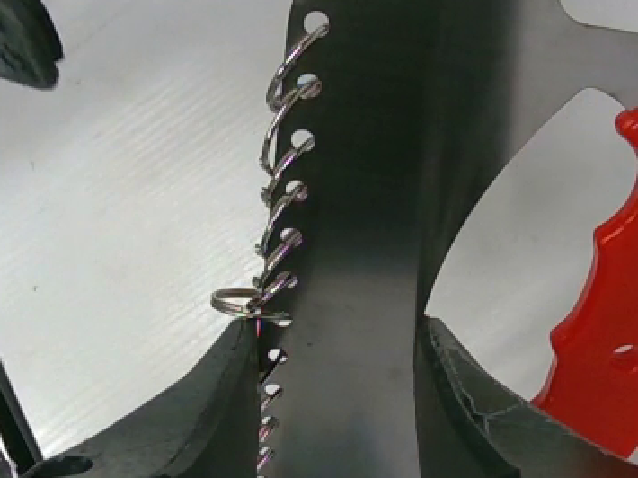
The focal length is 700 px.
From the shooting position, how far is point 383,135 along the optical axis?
0.412ft

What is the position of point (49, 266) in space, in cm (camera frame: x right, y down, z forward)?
(-12.2, 1.3, 32.4)

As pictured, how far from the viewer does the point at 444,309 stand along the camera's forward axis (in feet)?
0.86

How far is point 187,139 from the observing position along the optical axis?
0.31 m

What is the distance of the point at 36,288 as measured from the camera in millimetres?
325

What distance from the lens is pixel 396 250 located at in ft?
0.45

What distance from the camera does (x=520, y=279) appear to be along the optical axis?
255mm

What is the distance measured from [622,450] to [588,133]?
13.8 cm

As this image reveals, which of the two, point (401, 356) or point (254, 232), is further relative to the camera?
point (254, 232)

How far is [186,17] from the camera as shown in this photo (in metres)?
0.32

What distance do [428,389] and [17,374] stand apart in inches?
10.03

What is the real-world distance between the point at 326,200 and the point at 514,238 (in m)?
0.14

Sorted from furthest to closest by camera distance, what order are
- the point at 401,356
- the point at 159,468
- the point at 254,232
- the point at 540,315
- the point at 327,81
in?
the point at 254,232
the point at 540,315
the point at 401,356
the point at 327,81
the point at 159,468

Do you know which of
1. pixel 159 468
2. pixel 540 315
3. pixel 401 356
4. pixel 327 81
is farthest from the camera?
pixel 540 315

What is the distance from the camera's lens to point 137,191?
0.31 metres

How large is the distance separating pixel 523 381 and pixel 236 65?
0.17m

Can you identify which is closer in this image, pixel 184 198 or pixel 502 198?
pixel 502 198

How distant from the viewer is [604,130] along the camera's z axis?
25.1cm

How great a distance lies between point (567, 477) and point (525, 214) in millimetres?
198

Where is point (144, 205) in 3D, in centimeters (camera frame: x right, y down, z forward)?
(-7.6, -1.4, 31.1)

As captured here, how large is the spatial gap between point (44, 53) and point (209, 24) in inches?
8.78

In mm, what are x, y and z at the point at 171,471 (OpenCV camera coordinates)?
(-15, 24, 72)

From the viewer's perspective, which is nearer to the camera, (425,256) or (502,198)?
(425,256)
